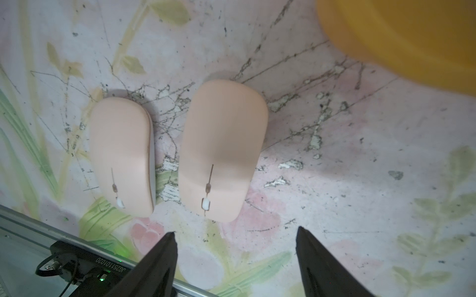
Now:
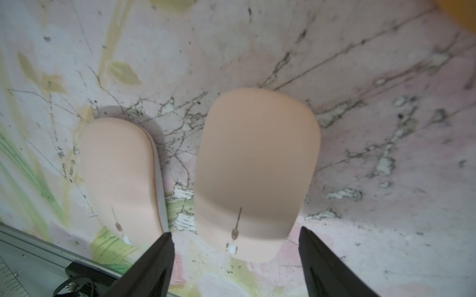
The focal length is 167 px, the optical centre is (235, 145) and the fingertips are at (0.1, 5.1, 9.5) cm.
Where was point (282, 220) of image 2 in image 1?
[242, 177]
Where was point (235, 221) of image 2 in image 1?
[208, 177]
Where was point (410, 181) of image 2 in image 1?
[332, 153]
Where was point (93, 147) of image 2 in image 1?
[102, 119]
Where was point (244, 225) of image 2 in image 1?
[215, 182]
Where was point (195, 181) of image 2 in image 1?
[181, 153]
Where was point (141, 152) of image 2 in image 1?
[140, 124]
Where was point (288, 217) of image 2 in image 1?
[247, 176]
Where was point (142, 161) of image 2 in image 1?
[141, 131]
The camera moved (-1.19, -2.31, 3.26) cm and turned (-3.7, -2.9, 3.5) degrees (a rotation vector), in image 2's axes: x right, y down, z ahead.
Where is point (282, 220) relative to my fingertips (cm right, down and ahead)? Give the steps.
Match in image 1: (242, 177)
Lens distortion: small
With the camera's turn undone = (242, 177) rotated by (3.7, 2.9, -3.5) degrees = (252, 165)
Parallax in y = 165 - 220 = -55 px
Pixels from centre = 165 - 145 = 20 px
Depth = (focal length * move down - pixels from centre * move ahead) / parallax = (167 * (-2.31) - 20 * 3.26) / (-55) = (-385.77 - 65.2) / (-55) = -450.97 / (-55) = 8.2 cm
Right of the camera ~ 2.3 cm
Down from the camera ~ 3.4 cm
From the fingertips = (right, down, depth) - fingertips = (2.3, 3.4, 8.2) - (0.1, 5.1, 9.5) = (2.2, -1.7, -1.3) cm
If I closed now, would that point be between the fingertips? no
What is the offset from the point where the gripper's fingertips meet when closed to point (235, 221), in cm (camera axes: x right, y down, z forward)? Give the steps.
Match in image 1: (208, 177)
Lens distortion: small
With the camera's turn undone = (208, 177) rotated by (3.7, 2.9, -3.5) degrees = (218, 167)
Parallax in y = 167 - 221 = -54 px
Pixels from centre = 167 - 145 = 22 px
Depth = (focal length * move down - pixels from centre * move ahead) / parallax = (167 * (-2.31) - 22 * 3.26) / (-54) = (-385.77 - 71.72) / (-54) = -457.49 / (-54) = 8.5 cm
Right of the camera ~ 0.0 cm
Down from the camera ~ 3.6 cm
From the fingertips = (right, down, depth) - fingertips = (0.0, 3.6, 8.5) - (0.1, 5.1, 9.5) = (-0.1, -1.5, -1.0) cm
If I closed now, would that point be between the fingertips? maybe
